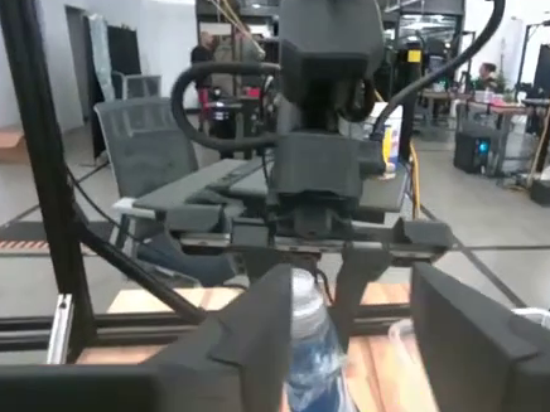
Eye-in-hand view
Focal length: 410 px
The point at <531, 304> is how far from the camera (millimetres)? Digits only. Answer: 2223
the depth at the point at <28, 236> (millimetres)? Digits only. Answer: 3216
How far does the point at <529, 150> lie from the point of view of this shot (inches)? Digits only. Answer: 176.3
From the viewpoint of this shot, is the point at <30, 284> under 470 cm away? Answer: yes
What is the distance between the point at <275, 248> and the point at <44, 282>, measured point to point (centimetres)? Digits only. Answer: 271.6
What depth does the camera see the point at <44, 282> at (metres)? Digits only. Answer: 2.569
